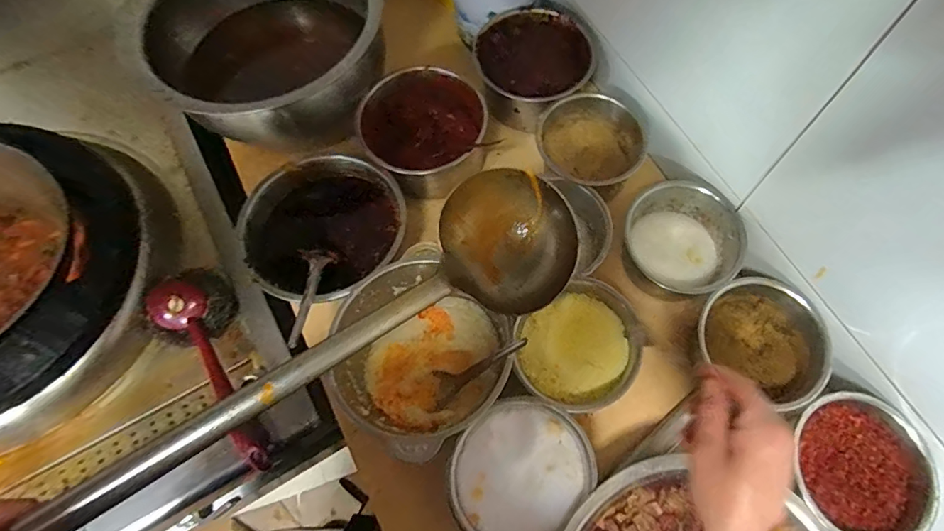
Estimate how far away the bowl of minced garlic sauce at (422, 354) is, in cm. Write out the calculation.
Edges: (473, 300), (353, 421)
Actual span parallel to the image plane ≈ 17.7 cm
Span in pixels = √((473 - 353)² + (421 - 300)²) = 170 px
Focal length ≈ 490 px
Distance = focal length · actual span / span in pixels = 490 · 17.7 / 170 = 51.0 cm
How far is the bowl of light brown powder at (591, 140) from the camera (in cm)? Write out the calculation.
Edges: (536, 141), (646, 141)
Actual span parallel to the image plane ≈ 14.3 cm
Span in pixels = 646 - 536 = 110 px
Distance = focal length · actual span / span in pixels = 490 · 14.3 / 110 = 63.7 cm
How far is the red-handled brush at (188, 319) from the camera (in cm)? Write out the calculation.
Edges: (151, 287), (269, 462)
Actual span parallel to the image plane ≈ 26.1 cm
Span in pixels = √((269 - 151)² + (462 - 287)²) = 211 px
Distance = focal length · actual span / span in pixels = 490 · 26.1 / 211 = 60.6 cm
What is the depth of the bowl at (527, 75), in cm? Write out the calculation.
Edges: (532, 7), (532, 132)
Actual span parallel to the image plane ≈ 16.6 cm
Span in pixels = 132 - 7 = 125 px
Distance = focal length · actual span / span in pixels = 490 · 16.6 / 125 = 65.1 cm
